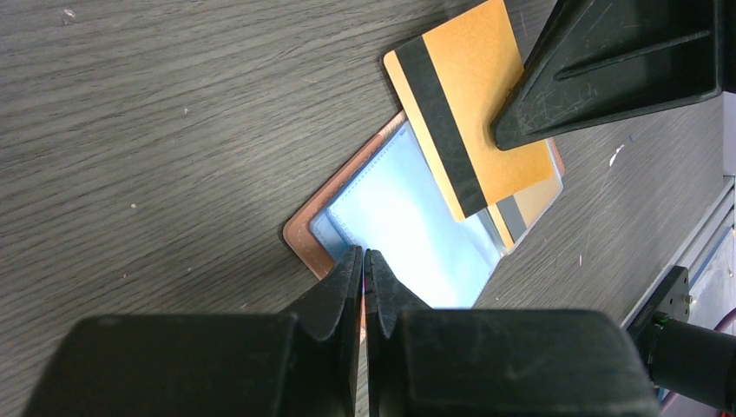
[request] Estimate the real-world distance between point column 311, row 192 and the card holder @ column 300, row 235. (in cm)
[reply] about 1.7 centimetres
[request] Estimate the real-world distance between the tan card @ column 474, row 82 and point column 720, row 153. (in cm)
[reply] about 48.5 centimetres
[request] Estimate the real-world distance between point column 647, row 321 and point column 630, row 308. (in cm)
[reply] about 2.1 centimetres
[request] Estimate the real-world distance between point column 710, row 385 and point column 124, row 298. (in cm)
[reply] about 40.6 centimetres
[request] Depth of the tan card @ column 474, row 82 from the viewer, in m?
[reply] about 0.162 metres
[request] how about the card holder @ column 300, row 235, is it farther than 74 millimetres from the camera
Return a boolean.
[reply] true
